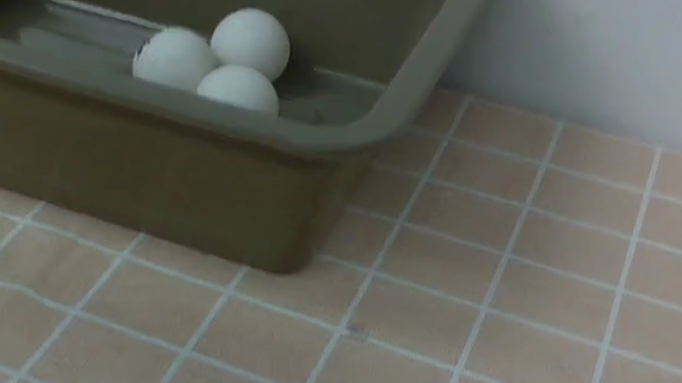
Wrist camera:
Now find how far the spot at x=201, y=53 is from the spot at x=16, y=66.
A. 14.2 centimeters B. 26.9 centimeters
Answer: A
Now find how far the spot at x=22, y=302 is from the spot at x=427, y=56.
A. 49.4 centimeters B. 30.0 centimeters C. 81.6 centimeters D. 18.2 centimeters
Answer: D
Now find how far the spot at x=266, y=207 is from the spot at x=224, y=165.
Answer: 2.4 centimeters
